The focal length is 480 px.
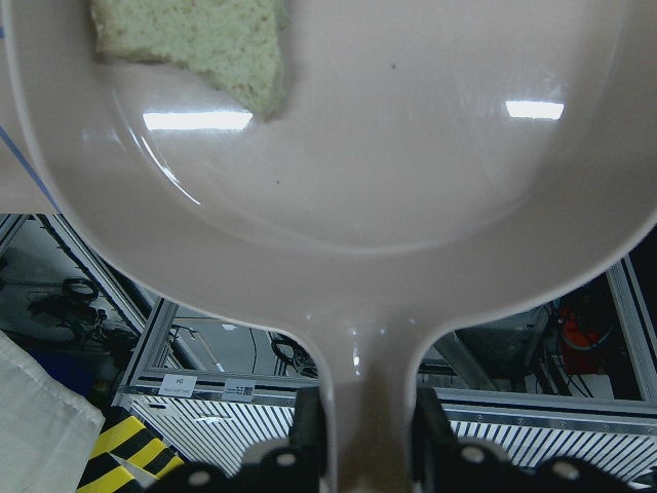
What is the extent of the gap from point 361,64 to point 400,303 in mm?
97

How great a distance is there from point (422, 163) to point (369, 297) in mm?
65

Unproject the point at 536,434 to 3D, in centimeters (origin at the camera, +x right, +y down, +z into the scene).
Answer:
(41.5, 38.0, 96.1)

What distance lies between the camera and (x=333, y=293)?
17.1 cm

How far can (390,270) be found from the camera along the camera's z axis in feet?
0.610

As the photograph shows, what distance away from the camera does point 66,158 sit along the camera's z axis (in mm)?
157

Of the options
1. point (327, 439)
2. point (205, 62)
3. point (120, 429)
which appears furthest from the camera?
point (120, 429)

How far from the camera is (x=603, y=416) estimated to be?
3.056 ft

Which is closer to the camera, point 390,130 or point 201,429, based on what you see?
point 390,130

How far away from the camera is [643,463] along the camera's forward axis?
1.013 meters

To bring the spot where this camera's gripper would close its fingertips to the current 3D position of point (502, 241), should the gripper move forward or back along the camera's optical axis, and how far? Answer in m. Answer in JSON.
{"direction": "forward", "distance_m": 0.021}

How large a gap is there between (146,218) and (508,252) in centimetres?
13.3

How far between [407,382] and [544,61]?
0.136 m

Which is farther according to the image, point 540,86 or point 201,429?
point 201,429

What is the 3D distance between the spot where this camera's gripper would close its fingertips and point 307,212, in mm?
87

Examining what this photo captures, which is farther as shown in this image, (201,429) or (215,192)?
(201,429)

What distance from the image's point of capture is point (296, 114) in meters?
0.196

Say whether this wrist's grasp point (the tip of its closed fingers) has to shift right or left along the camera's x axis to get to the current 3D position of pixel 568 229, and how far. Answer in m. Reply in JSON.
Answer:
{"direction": "right", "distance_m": 0.070}

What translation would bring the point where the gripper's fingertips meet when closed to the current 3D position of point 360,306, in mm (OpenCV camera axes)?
(-2, -37, 2)

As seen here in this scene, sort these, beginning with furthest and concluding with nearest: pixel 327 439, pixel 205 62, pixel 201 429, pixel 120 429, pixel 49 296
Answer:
1. pixel 49 296
2. pixel 201 429
3. pixel 120 429
4. pixel 205 62
5. pixel 327 439

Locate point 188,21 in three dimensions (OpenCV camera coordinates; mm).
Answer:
(-55, -86, 183)

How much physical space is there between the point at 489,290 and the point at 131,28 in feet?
0.531

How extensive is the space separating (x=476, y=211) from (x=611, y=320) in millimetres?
1157

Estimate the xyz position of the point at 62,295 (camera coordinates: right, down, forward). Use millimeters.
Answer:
(-1190, 216, 2112)

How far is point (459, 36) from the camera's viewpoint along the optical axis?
18.5cm

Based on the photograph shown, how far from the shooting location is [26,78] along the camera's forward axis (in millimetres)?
148

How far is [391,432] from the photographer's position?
13.4 centimetres
